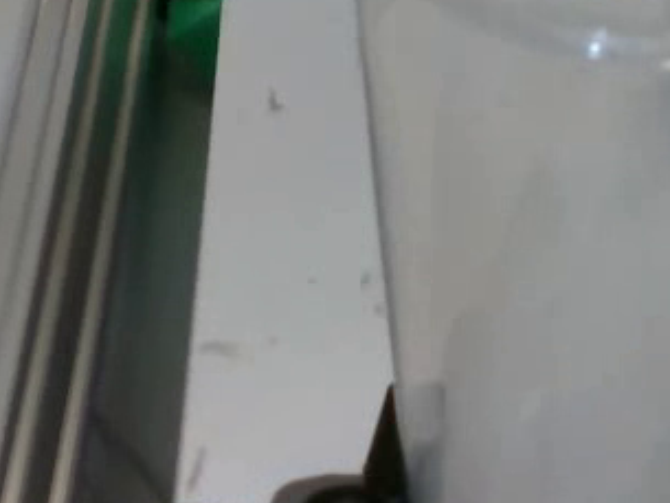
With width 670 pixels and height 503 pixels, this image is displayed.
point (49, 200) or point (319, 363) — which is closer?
point (319, 363)

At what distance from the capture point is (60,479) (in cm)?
64.8

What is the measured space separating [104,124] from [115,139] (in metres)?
0.011

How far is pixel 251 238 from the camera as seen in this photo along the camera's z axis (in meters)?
0.573

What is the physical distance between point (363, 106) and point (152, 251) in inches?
13.47

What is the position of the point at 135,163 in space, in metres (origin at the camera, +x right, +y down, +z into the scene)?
(-0.120, -0.053, 0.797)

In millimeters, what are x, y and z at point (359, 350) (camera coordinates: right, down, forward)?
(9, 37, 501)

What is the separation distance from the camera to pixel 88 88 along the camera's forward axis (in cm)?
77.8

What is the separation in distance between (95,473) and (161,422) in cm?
7.4

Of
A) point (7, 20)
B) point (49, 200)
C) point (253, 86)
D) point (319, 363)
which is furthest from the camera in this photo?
point (7, 20)

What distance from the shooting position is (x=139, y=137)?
0.814 metres

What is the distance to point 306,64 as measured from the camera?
614 millimetres

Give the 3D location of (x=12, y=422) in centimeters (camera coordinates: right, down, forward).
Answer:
(-15.2, 8.1, 63.5)

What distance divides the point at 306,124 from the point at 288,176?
0.093 ft

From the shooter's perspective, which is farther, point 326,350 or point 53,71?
point 53,71

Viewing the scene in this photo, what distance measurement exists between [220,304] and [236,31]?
0.545 feet

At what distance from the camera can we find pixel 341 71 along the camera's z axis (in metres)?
0.595

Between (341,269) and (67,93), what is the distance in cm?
29.8

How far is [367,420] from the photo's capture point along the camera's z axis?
1.576 ft

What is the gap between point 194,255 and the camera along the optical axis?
3.029 feet

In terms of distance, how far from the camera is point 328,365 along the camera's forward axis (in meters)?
0.506

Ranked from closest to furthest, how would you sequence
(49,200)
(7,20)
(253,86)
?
(253,86), (49,200), (7,20)
